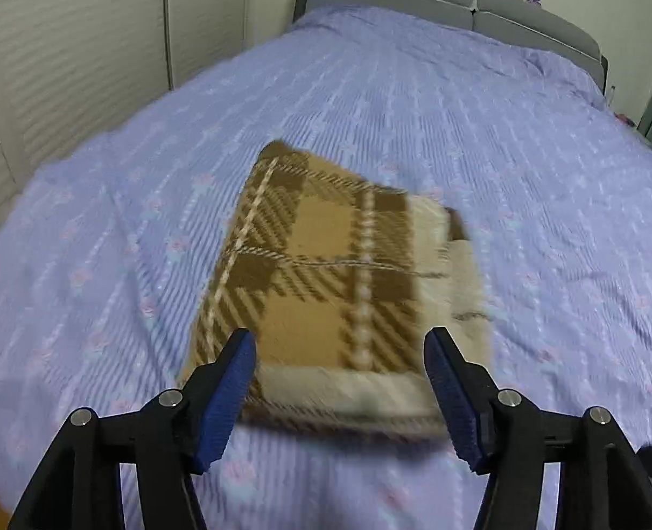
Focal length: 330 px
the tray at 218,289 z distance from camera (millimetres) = not in this picture
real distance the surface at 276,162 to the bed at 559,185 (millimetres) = 434
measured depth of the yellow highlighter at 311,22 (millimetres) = can't see any yellow highlighter
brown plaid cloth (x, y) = 338,281
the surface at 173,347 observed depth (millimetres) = 232
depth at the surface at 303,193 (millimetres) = 250
